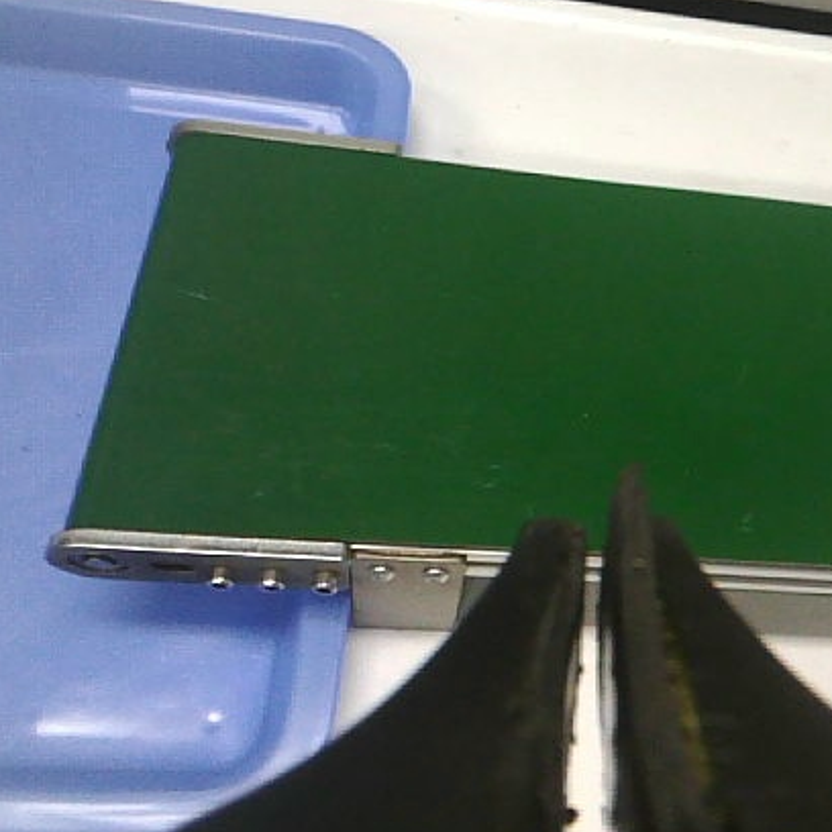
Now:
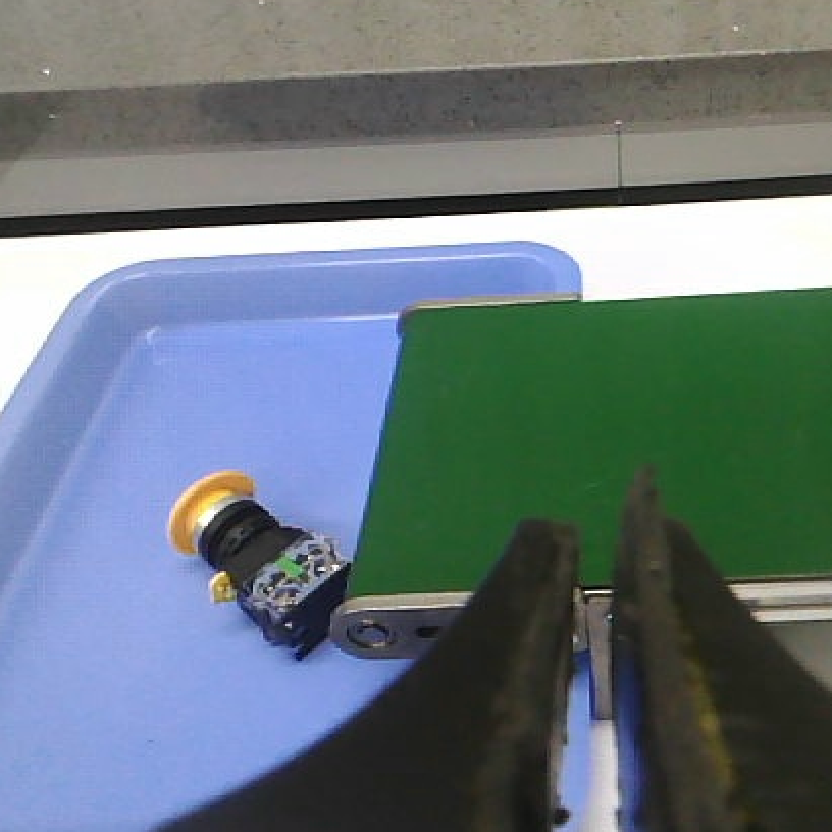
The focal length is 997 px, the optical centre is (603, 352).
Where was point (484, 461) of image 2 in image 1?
[259, 363]
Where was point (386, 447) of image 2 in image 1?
[138, 325]
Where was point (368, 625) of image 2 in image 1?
[93, 555]
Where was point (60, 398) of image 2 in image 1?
out of view
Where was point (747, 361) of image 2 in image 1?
[579, 273]
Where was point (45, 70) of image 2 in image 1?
out of view
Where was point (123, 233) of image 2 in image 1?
out of view
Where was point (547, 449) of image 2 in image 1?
[336, 357]
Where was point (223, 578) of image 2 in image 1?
out of view
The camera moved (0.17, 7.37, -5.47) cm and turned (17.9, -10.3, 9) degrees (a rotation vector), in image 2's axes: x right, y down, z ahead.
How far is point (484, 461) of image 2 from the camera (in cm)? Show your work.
Same point in image 1: (259, 363)
Lens distortion: small
With the camera's turn undone = (259, 363) rotated by (-17.9, 10.3, -9) degrees = (467, 720)
Parallax in y = 720 - 461 = 259 px
Pixels from centre = 720 - 352 = 368 px
Depth = (focal length * move down - pixels from centre * move ahead) / parallax = (997 * 7.37 - 368 * (-5.47)) / 259 = (7347.89 - (-2012.96)) / 259 = 9360.85 / 259 = 36.1 cm
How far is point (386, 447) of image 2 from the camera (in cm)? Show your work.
Same point in image 1: (138, 325)
Lens distortion: small
With the camera's turn undone = (138, 325) rotated by (-17.9, 10.3, -9) degrees = (350, 695)
Parallax in y = 695 - 447 = 248 px
Pixels from centre = 695 - 352 = 343 px
Depth = (focal length * move down - pixels from centre * move ahead) / parallax = (997 * 7.37 - 343 * (-5.47)) / 248 = (7347.89 - (-1876.21)) / 248 = 9224.1 / 248 = 37.2 cm
